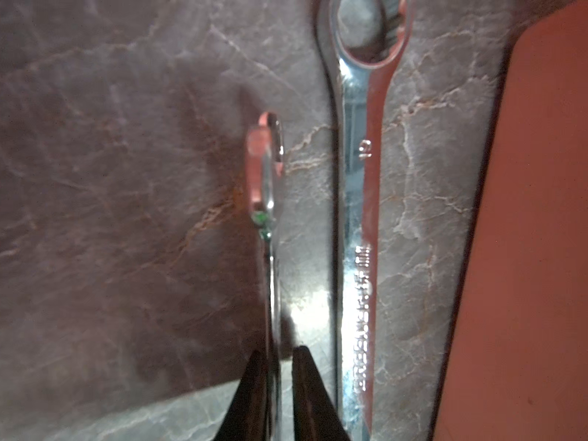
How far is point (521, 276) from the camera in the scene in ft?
0.32

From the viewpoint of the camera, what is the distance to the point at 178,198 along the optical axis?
0.08 metres

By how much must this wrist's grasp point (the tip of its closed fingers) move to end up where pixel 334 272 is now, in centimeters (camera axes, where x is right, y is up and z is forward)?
(2.1, 3.0, 0.4)

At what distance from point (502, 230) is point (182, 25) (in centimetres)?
13.2

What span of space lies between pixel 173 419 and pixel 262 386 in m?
0.05

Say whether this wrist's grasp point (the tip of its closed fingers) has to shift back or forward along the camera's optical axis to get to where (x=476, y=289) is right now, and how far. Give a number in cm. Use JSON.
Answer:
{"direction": "forward", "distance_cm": 1.8}

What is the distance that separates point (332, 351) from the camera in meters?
0.11

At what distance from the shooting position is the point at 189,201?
0.257 feet

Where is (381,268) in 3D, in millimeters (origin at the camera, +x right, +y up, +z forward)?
(36, -19, 106)

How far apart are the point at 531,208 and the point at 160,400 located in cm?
15.0

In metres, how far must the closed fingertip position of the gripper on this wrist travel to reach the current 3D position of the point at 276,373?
0.008

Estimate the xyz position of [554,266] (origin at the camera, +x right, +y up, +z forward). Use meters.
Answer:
(0.086, -0.014, 0.087)

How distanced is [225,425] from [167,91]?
0.09 metres

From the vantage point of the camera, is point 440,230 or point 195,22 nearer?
point 195,22

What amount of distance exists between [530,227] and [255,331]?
0.350ft

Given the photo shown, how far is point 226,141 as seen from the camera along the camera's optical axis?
0.08 meters

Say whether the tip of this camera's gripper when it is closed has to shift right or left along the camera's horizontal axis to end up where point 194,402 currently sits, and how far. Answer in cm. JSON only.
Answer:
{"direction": "left", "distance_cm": 3.3}

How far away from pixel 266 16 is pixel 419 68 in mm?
58

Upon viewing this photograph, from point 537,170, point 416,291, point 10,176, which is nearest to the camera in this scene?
point 10,176

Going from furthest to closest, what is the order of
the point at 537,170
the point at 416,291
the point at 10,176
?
the point at 416,291 > the point at 537,170 > the point at 10,176

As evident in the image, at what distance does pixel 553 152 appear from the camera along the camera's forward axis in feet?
0.29

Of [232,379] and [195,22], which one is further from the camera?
[232,379]

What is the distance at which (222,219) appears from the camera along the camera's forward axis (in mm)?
83

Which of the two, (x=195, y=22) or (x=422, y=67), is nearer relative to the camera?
(x=195, y=22)

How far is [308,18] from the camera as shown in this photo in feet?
0.26

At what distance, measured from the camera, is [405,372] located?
0.12 m

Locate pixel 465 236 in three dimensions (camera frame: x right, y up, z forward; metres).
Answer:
(0.077, -0.007, 0.117)
